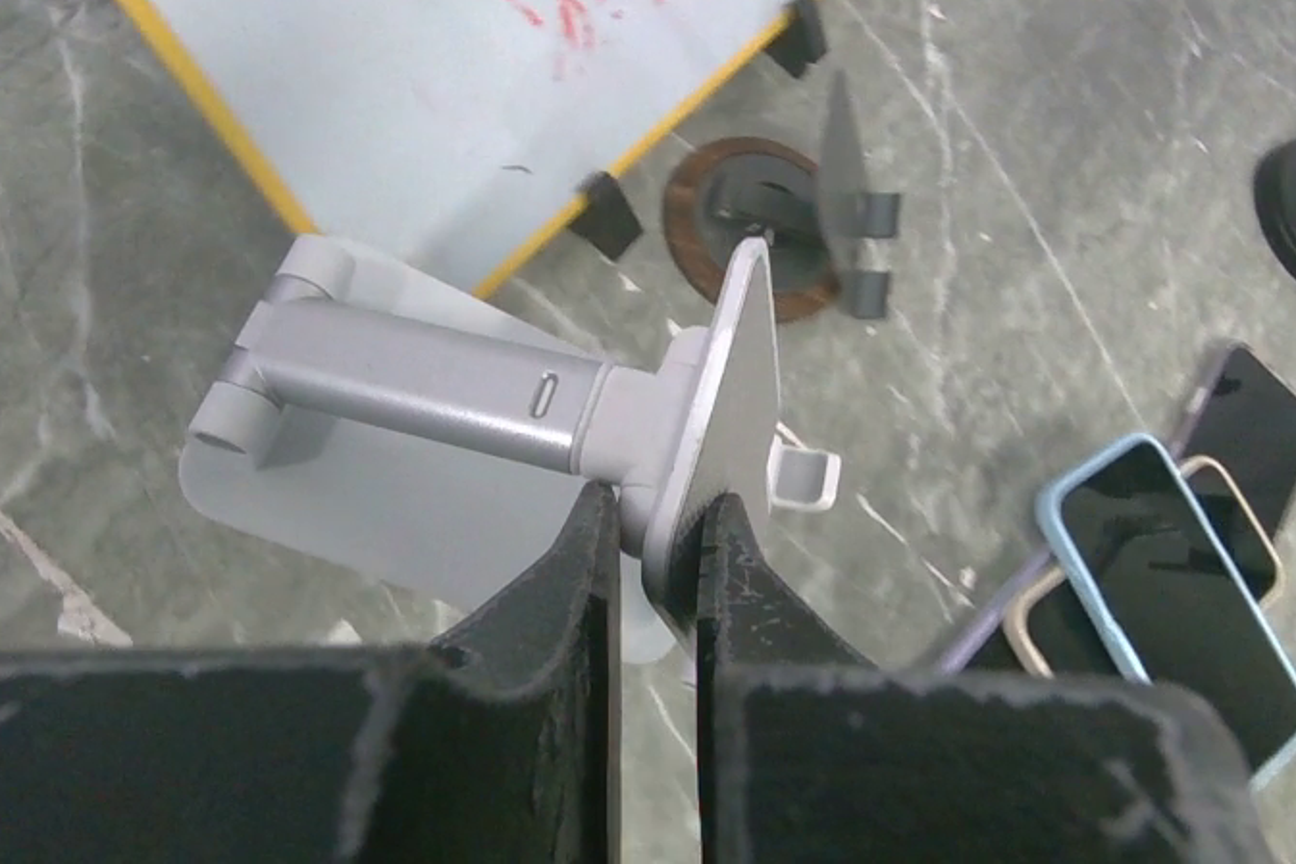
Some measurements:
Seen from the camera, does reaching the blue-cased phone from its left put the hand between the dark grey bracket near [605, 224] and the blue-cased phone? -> yes
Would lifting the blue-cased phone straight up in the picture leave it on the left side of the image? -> no
